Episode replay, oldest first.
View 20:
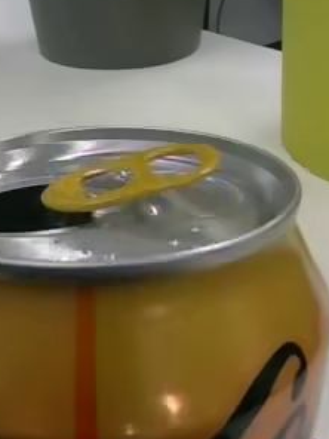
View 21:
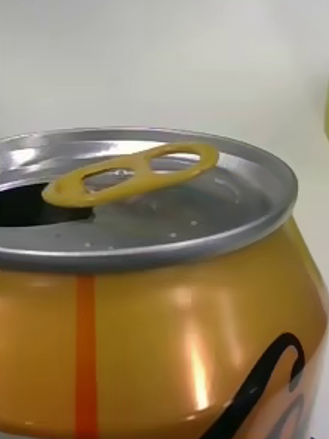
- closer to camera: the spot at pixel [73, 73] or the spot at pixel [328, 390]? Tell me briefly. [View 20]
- The spot at pixel [328, 390] is nearer.
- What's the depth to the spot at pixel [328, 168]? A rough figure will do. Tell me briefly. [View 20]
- Close to 35 cm.
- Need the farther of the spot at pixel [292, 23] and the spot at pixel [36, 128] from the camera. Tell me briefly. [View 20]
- It's the spot at pixel [36, 128].
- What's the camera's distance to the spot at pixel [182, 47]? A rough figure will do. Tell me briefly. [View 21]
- About 48 cm from the camera.
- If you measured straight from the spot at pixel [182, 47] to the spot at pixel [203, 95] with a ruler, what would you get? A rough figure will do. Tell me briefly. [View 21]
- It comes to 6 cm.
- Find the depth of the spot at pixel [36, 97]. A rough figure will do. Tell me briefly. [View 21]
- 45 cm, roughly.
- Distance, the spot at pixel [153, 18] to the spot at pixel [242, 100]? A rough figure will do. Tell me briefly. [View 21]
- The distance is about 12 cm.
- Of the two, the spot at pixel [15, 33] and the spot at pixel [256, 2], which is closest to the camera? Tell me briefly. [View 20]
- That's the spot at pixel [15, 33].
